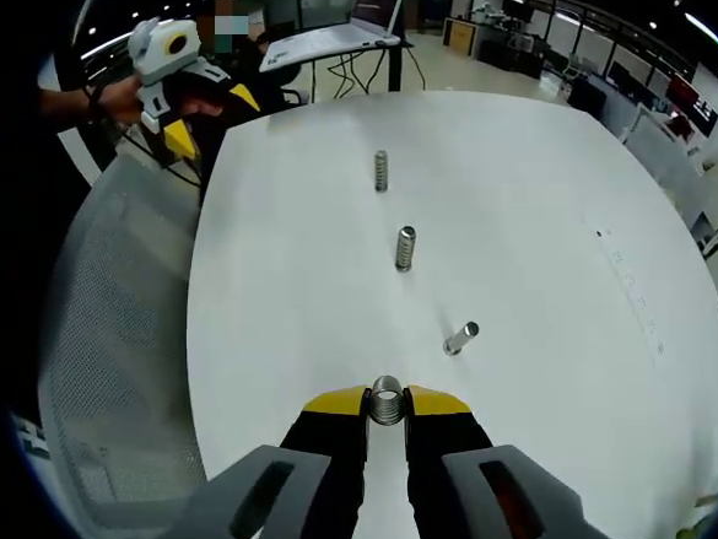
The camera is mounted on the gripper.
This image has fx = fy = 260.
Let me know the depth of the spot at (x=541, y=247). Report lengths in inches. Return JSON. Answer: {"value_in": 10.5}
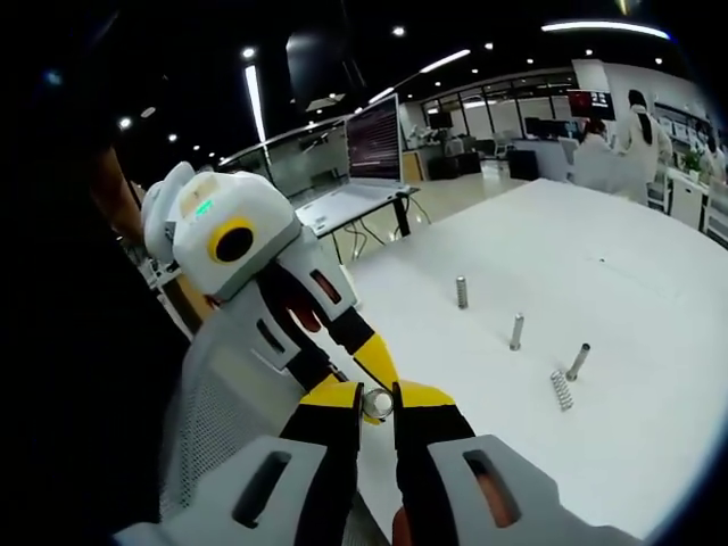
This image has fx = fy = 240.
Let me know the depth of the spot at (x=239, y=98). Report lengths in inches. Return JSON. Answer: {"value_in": 120.7}
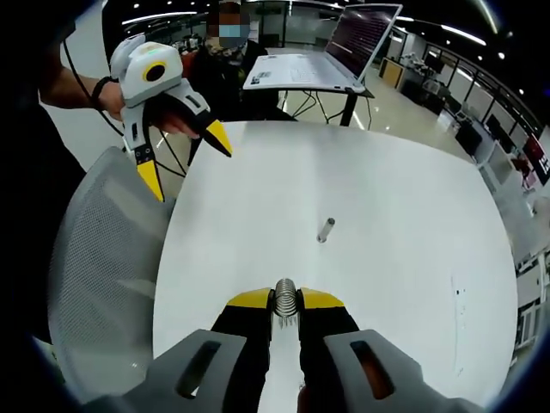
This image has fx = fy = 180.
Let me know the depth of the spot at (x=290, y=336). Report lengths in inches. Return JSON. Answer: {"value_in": 8.0}
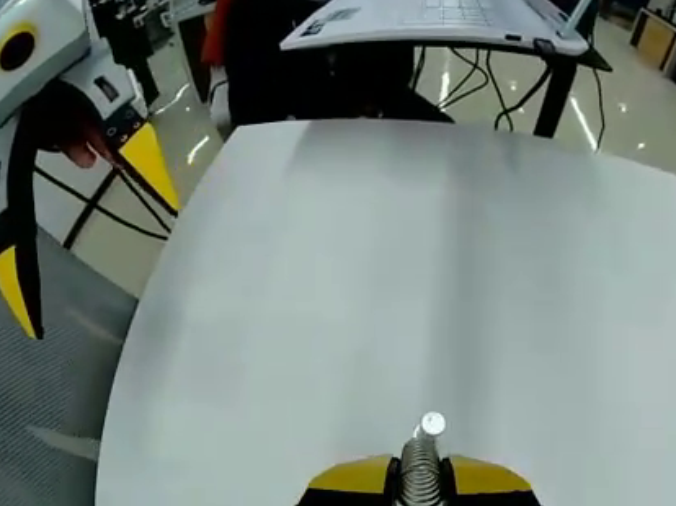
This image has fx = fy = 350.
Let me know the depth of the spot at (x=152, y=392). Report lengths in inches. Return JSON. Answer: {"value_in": 9.2}
